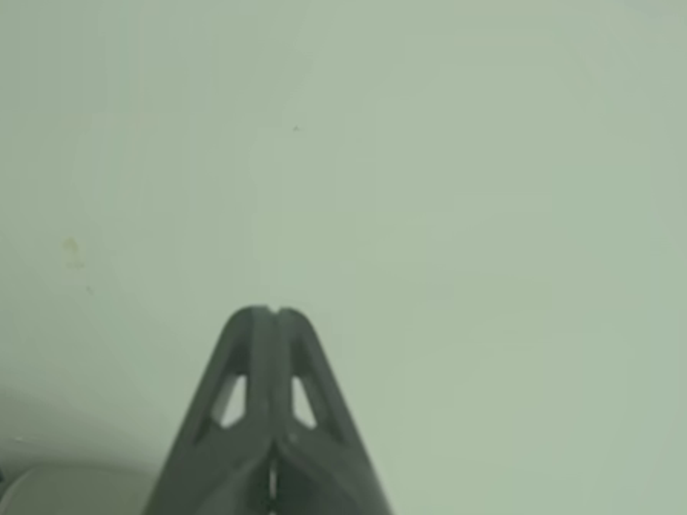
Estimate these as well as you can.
[INFO] the point at (x=474, y=270) distance from viewpoint: 675 millimeters.
[INFO] distance camera to the point at (x=557, y=72): 599 millimeters.
[INFO] the point at (x=606, y=123) depth from viewpoint: 617 millimeters.
[INFO] range to the point at (x=420, y=195): 644 millimeters.
[INFO] estimated 3D distance, the point at (x=474, y=270) to the point at (x=420, y=195): 87 millimeters.
[INFO] the point at (x=654, y=348) depth estimate: 709 millimeters.
